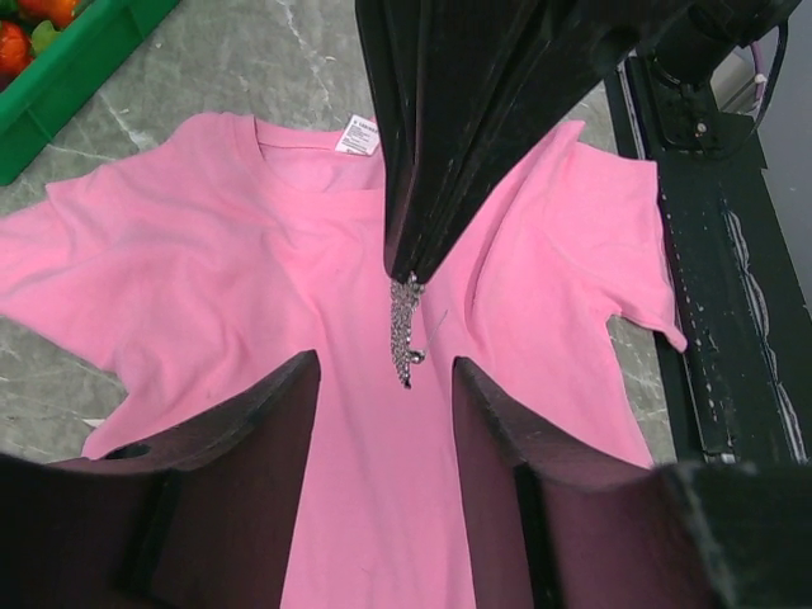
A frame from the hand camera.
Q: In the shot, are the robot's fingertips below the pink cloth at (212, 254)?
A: Yes.
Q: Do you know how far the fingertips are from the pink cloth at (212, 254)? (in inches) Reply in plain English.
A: The straight-line distance between the gripper tips and the pink cloth at (212, 254) is 10.6 in.
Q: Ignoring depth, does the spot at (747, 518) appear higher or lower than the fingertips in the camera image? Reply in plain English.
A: The spot at (747, 518) is lower in the camera image.
